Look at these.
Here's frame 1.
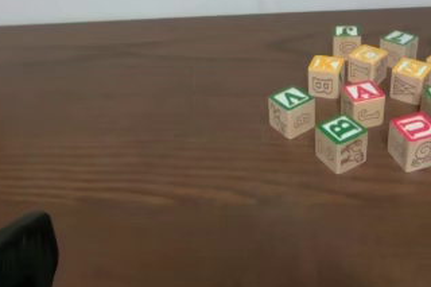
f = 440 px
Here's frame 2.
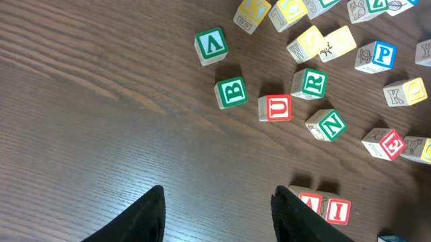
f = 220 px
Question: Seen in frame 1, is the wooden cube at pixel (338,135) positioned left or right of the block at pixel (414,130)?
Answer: Left.

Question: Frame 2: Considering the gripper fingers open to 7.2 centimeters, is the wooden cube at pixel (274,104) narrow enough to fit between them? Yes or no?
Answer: Yes.

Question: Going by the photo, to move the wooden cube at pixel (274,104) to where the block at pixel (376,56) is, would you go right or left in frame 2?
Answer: Right.

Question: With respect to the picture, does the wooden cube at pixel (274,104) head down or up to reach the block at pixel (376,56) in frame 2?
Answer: Up.

